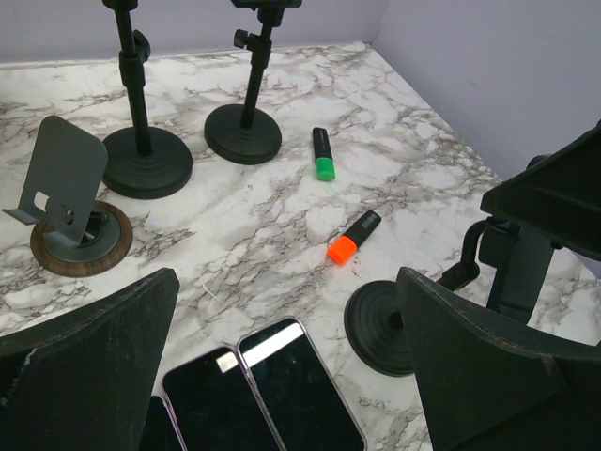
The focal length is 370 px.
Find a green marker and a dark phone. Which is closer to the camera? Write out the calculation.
Green marker: at (324, 162), depth ≈ 53.9 cm
Dark phone: at (312, 418), depth ≈ 34.5 cm
Depths: 34.5 < 53.9
Closer: dark phone
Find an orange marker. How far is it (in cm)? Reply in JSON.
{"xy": [343, 249], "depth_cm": 46.0}
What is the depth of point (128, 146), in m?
0.45
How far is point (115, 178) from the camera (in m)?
0.42
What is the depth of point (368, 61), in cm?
78.2
